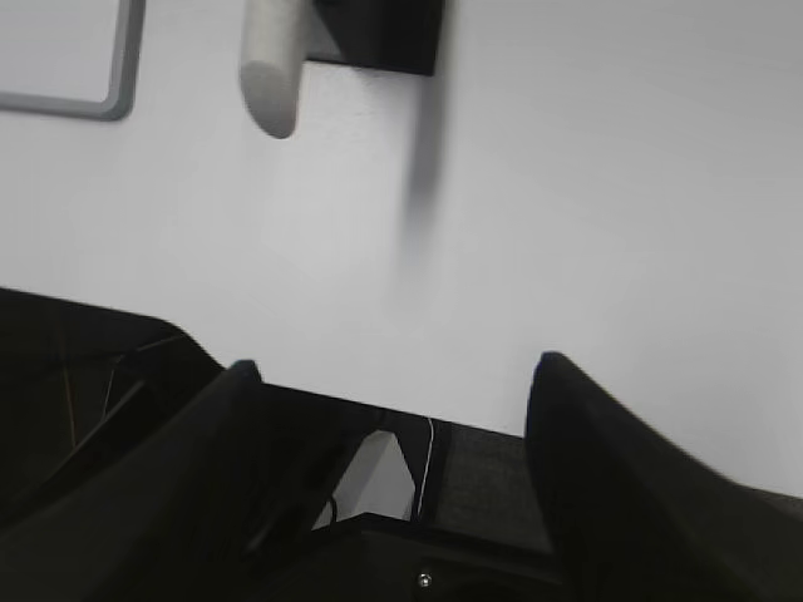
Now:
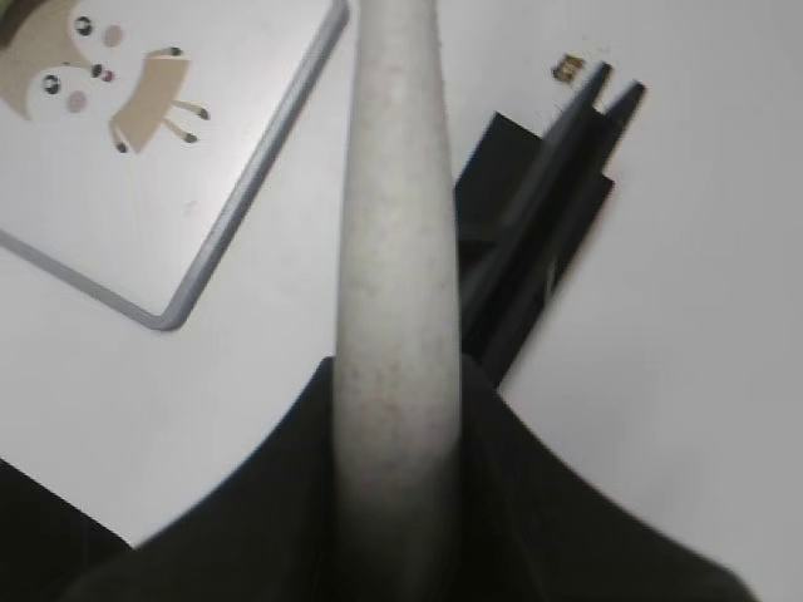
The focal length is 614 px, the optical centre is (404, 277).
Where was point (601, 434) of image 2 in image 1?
[571, 34]
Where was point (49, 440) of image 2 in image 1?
[61, 258]
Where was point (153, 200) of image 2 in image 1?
[65, 0]
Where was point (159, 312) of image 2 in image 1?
[103, 98]
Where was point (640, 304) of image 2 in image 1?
out of view
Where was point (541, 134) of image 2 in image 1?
out of view
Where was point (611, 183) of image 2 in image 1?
out of view
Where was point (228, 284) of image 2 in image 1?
[161, 50]
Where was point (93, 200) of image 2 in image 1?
[15, 25]
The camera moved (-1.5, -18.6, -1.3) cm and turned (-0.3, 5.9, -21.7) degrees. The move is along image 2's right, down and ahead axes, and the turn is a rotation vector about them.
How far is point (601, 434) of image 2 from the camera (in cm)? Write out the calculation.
Same point in image 1: (571, 34)
Lens distortion: small
Corrected for the turn = (571, 34) rotated by (0.3, -5.9, 21.7) degrees = (582, 103)
Parallax in y = 103 - 434 = -331 px
Pixels from centre = 103 - 277 = -174 px
Depth = (focal length * move down - pixels from centre * move ahead) / parallax = (614 * (-18.6) - (-174) * (-1.3)) / (-331) = (-11420.4 - 226.2) / (-331) = -11646.6 / (-331) = 35.2 cm
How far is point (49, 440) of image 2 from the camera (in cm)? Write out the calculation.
Same point in image 1: (61, 258)
Lens distortion: small
Corrected for the turn = (61, 258) rotated by (0.3, -5.9, 21.7) degrees = (9, 107)
Parallax in y = 107 - 440 = -333 px
Pixels from centre = 107 - 277 = -170 px
Depth = (focal length * move down - pixels from centre * move ahead) / parallax = (614 * (-18.6) - (-170) * (-1.3)) / (-333) = (-11420.4 - 221) / (-333) = -11641.4 / (-333) = 35.0 cm
